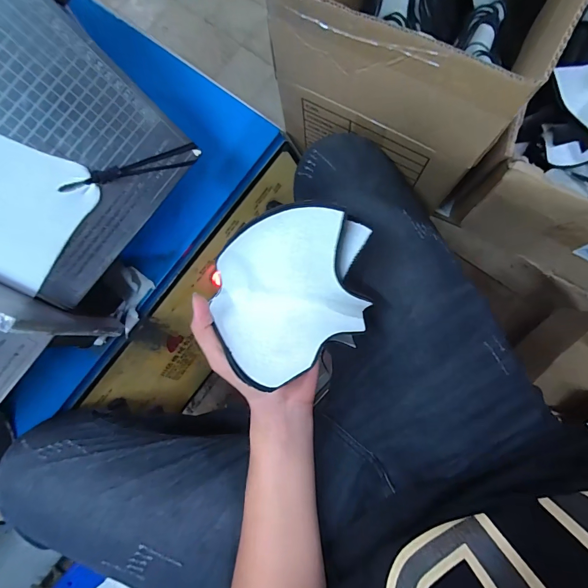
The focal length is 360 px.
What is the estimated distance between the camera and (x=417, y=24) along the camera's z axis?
614 mm

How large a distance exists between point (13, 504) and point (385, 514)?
41.9 cm

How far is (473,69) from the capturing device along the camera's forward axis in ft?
1.090

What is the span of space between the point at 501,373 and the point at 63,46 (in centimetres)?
52.0

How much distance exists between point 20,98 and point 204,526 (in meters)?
0.446

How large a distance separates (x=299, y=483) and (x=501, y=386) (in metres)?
0.227

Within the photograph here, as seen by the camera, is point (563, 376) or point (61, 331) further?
point (563, 376)

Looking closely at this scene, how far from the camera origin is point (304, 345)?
0.334 metres

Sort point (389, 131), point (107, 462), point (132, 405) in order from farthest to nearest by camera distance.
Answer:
point (132, 405) > point (389, 131) > point (107, 462)

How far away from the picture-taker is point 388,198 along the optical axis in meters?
0.444

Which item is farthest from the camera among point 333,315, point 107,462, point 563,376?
point 563,376

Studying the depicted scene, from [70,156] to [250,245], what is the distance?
7.59 inches

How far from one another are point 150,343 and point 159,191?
0.906 ft

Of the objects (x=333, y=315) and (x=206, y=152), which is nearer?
(x=333, y=315)

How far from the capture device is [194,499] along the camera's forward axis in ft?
1.302

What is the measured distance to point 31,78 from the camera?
12.50 inches

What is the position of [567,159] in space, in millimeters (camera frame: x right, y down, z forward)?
(402, -198, 532)

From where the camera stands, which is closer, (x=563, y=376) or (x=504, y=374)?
(x=504, y=374)

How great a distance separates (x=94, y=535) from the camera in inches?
15.42

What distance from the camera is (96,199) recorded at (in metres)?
0.372

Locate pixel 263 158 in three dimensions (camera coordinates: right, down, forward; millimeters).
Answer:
(-47, -210, 562)

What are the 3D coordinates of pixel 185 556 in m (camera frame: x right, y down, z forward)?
(-0.111, 0.269, 0.371)

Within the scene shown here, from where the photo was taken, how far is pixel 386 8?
1.852ft
